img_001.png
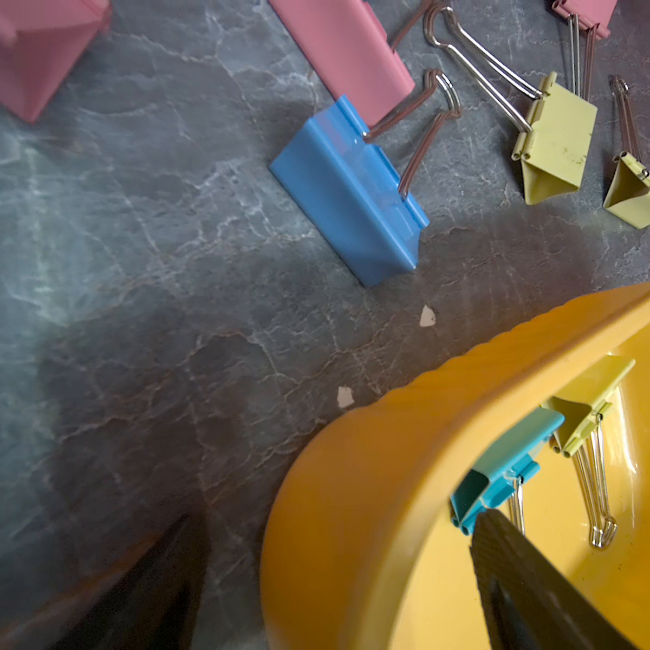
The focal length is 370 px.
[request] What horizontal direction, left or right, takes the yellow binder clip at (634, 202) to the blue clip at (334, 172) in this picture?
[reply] Left
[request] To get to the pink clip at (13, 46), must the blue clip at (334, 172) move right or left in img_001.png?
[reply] Left
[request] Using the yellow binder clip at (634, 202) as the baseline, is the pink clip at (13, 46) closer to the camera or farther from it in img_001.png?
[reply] Closer
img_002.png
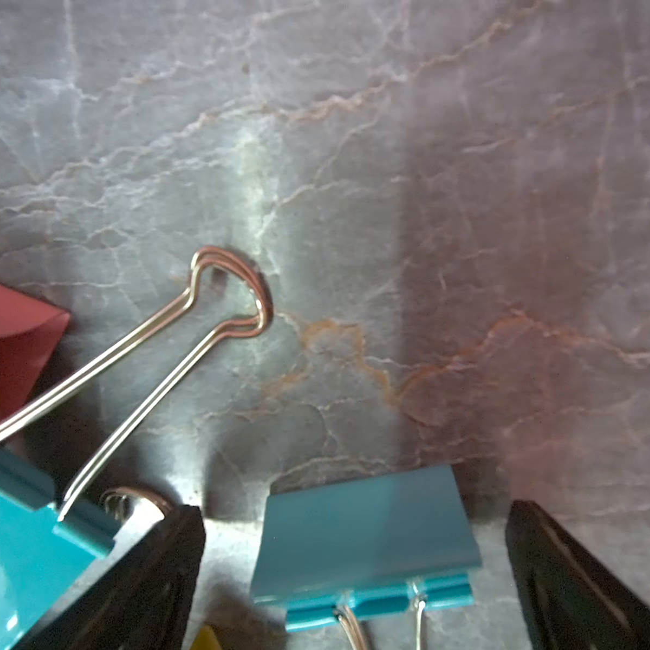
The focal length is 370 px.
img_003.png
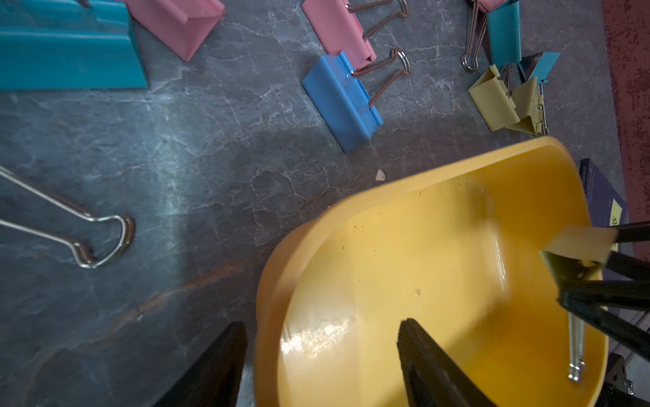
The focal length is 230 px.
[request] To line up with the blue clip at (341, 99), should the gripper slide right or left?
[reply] Right
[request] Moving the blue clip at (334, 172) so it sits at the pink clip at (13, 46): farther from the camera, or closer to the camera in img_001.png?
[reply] Closer
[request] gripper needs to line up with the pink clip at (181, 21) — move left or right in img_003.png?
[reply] Left
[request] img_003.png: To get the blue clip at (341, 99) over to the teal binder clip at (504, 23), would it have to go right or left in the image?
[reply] Right
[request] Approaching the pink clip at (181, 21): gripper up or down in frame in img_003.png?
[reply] Up
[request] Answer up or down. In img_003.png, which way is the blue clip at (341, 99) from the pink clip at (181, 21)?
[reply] Down
